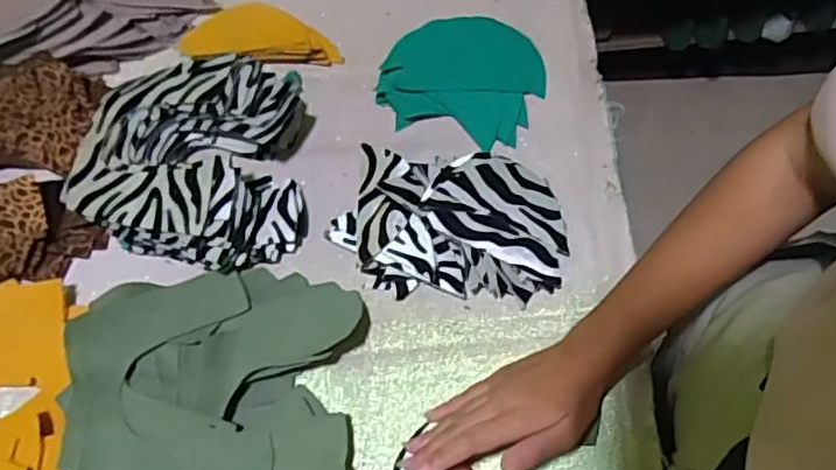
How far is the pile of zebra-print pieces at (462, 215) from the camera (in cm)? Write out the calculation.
Edge pixels: (326, 231), (568, 247)
Actual size ≈ 19.7 cm
Apparent size = √((568 - 326)² + (247 - 231)²) = 243 px
Focal length ≈ 650 px
Depth = focal length · actual size / apparent size = 650 · 19.7 / 243 = 52.7 cm
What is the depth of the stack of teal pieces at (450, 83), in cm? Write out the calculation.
Edge pixels: (375, 88), (546, 87)
Actual size ≈ 15.3 cm
Apparent size = √((546 - 375)² + (88 - 87)²) = 171 px
Depth = focal length · actual size / apparent size = 650 · 15.3 / 171 = 58.2 cm
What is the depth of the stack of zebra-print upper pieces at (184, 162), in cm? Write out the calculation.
Edge pixels: (60, 195), (304, 195)
Actual size ≈ 20.0 cm
Apparent size = 304 - 60 = 244 px
Depth = focal length · actual size / apparent size = 650 · 20.0 / 244 = 53.3 cm
